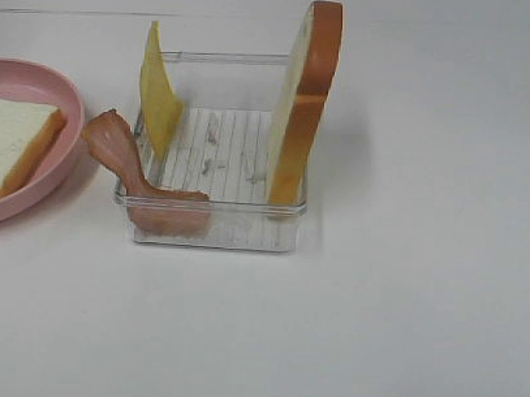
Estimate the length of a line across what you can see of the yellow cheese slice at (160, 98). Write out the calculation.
Actual span ≈ 9.1 cm
Edges: (149, 30), (169, 145)
Span in the image = sqrt((169 - 149)^2 + (145 - 30)^2) = 117 px
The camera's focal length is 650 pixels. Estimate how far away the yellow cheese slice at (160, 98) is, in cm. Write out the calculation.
Distance from the camera = focal length * actual span / span in the image = 650 * 9.1 / 117 = 50.6 cm
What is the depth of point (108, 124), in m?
0.449
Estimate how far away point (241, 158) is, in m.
0.540
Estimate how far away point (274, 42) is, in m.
0.650
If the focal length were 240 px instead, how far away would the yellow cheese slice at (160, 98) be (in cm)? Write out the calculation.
Distance from the camera = focal length * actual span / span in the image = 240 * 9.1 / 117 = 18.7 cm
